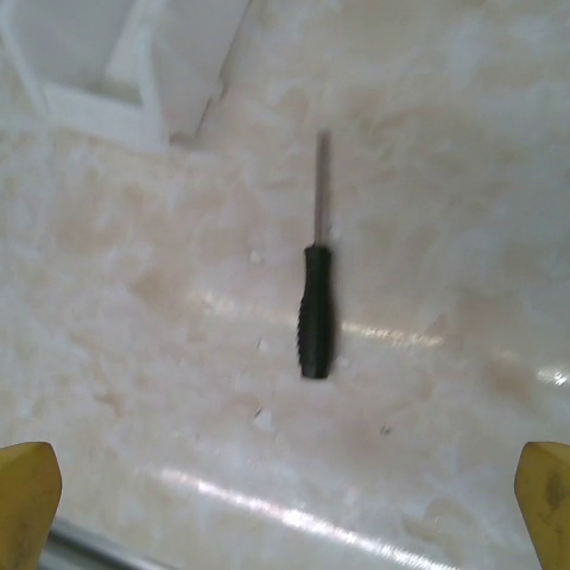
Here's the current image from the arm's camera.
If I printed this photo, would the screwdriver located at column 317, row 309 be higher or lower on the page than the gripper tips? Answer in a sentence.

The screwdriver located at column 317, row 309 is higher in the photo.

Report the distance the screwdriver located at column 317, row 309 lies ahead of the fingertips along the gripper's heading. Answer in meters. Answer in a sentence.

The approach-axis offset between the TCP and the screwdriver located at column 317, row 309 is 0.156 meters.

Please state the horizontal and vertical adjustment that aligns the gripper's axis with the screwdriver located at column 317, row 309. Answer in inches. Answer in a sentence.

To line the gripper up with the screwdriver located at column 317, row 309 in its own frame, it should move 0.7 inches to the right and 1.9 inches down.

